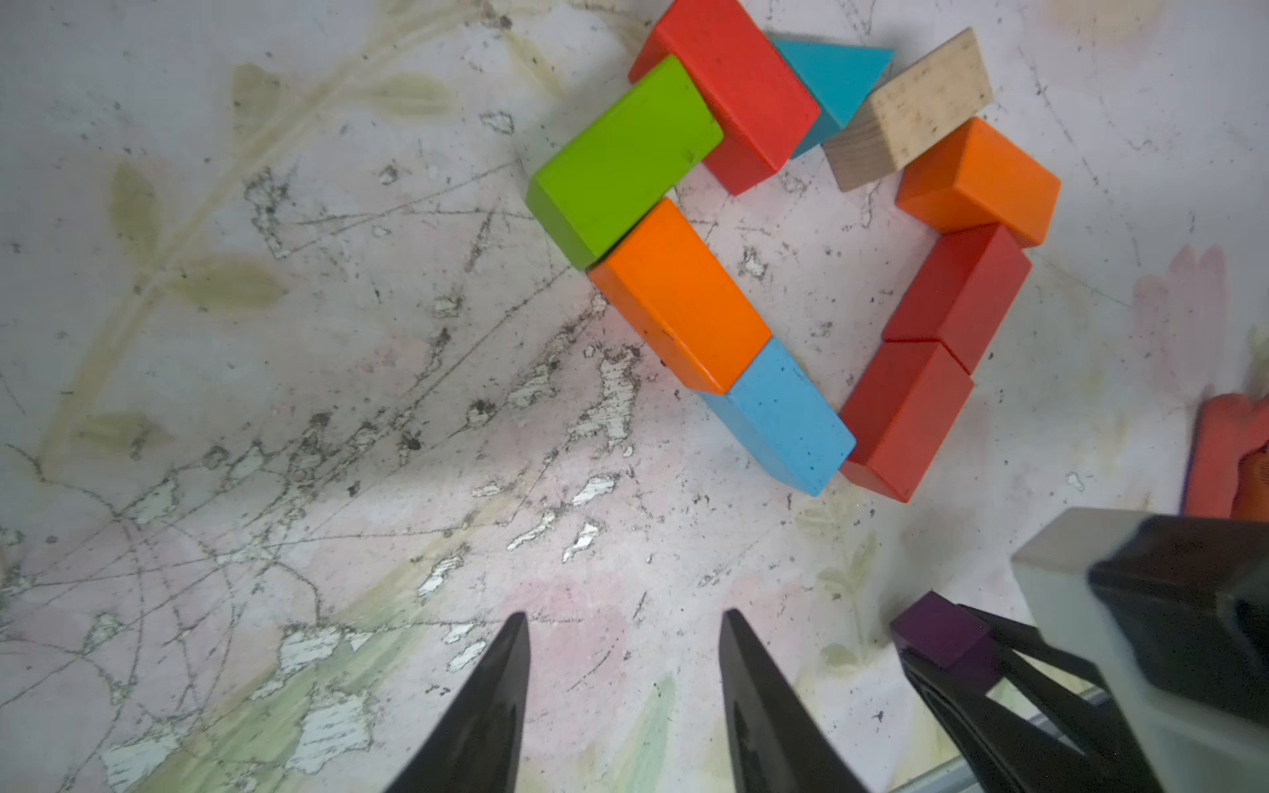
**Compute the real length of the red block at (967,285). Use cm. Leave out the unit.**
5.8

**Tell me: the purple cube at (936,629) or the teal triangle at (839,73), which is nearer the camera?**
teal triangle

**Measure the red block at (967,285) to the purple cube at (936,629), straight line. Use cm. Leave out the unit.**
14.6

